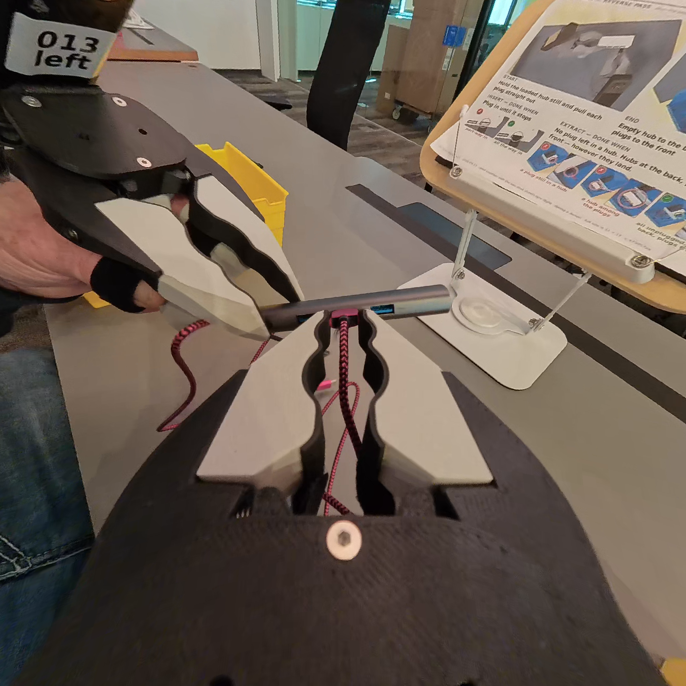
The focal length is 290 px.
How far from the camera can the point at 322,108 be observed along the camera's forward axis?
118.3 cm

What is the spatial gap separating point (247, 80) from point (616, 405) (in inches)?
214.10

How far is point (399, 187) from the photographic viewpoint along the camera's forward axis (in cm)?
71.4

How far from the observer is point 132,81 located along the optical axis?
106.3 cm

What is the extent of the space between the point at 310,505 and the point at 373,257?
397 mm

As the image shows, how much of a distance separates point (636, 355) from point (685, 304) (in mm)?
243

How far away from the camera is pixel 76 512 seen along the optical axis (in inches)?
10.41

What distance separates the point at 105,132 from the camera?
5.54 inches

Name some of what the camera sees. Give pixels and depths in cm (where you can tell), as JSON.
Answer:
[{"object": "instruction board", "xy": [579, 122], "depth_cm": 28.1}, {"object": "pink USB plug", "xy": [344, 315], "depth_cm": 14.1}, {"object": "pink-and-black braided cable", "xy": [345, 374]}, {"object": "hub", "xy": [371, 301], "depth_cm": 15.5}]

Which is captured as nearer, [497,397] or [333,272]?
[497,397]

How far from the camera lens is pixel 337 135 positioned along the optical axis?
3.622 feet

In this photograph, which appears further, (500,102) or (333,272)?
(333,272)

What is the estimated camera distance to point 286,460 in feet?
0.22

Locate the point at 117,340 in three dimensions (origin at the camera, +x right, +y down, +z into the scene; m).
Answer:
(-0.267, -0.003, 0.340)

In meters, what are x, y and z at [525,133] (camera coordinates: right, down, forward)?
(0.191, -0.219, 0.302)

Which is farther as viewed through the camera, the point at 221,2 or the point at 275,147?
the point at 221,2

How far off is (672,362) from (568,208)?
0.35m

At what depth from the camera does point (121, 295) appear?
0.15m
